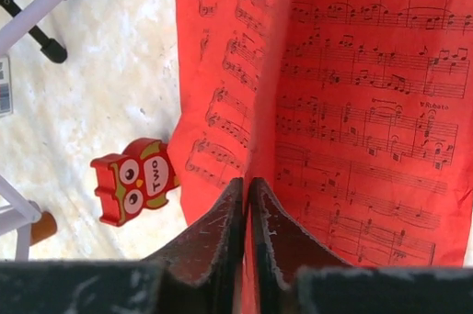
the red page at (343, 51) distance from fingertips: 12cm
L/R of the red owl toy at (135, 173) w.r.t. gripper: left
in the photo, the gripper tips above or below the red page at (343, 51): below
